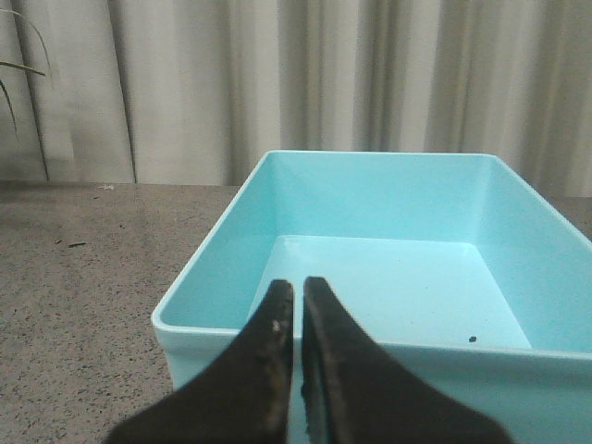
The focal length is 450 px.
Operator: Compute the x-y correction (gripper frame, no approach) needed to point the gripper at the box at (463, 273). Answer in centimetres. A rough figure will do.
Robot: right 16 centimetres and down 14 centimetres
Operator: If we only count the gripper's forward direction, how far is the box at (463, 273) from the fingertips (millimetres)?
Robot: 286 millimetres
